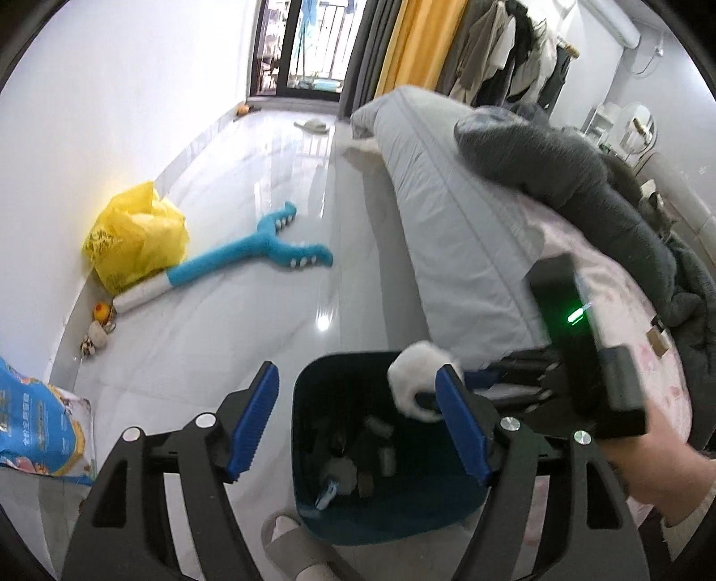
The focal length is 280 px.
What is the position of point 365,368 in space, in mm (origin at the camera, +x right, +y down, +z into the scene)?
(11, 88, 328)

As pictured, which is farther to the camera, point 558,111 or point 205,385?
point 558,111

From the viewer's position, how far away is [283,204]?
0.911 metres

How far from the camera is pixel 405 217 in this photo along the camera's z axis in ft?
2.046

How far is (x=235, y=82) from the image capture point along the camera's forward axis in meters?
1.239

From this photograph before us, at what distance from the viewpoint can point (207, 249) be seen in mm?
721

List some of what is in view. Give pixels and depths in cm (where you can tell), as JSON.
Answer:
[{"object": "dark teal plastic bin", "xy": [312, 515]}, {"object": "glossy floor", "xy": [251, 277], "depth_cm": 69.7}, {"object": "balcony door", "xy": [308, 45]}]

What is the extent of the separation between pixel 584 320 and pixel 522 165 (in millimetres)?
320

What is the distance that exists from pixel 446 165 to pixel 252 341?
562 millimetres

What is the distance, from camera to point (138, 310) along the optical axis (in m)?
0.552

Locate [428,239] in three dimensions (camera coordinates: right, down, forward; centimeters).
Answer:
(13.6, -10.8, 50.3)

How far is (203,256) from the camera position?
0.651 m

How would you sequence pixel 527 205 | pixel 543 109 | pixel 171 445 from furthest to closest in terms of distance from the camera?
pixel 543 109
pixel 527 205
pixel 171 445

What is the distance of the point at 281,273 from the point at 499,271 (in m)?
0.559

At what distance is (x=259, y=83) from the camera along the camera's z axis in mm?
1577

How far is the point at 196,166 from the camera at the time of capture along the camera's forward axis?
992 millimetres

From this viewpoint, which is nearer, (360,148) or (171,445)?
(171,445)

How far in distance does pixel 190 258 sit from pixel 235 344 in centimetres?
31.9
